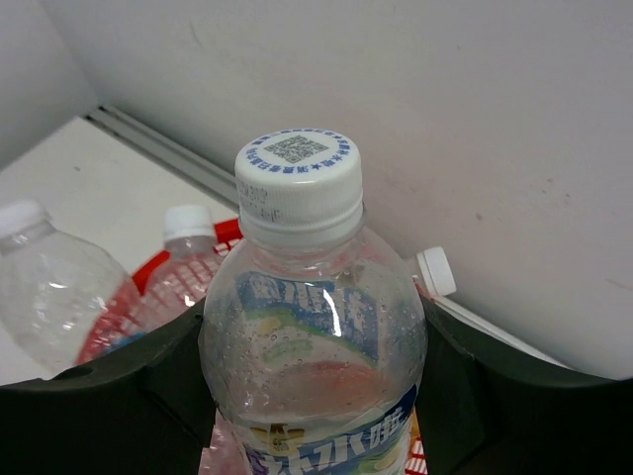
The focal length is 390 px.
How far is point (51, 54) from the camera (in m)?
0.697
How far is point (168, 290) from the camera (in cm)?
22.1
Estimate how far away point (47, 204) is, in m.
0.585
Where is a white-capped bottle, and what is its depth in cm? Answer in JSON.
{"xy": [313, 335], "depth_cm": 9.1}
